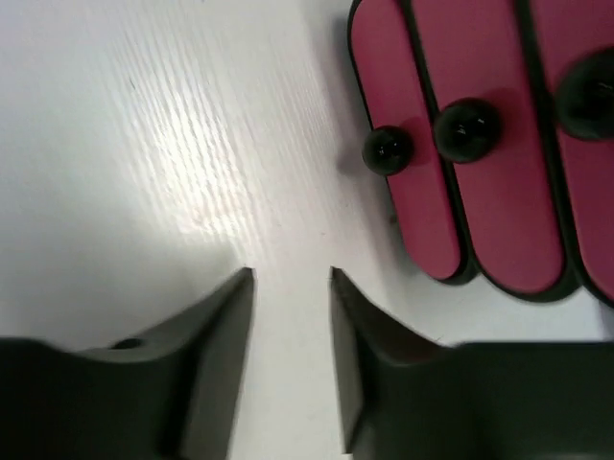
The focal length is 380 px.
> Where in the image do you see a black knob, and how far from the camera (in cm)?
[389, 149], 21.9 centimetres
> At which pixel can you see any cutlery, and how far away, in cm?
I'd need a view that shows the cutlery, and this one doesn't.
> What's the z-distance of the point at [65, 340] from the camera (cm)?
19.3 centimetres
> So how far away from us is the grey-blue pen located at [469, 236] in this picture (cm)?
I don't see any grey-blue pen in this image.
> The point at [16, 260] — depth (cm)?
18.4 centimetres
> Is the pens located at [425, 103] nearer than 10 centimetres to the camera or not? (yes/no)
I don't see any pens in this image.
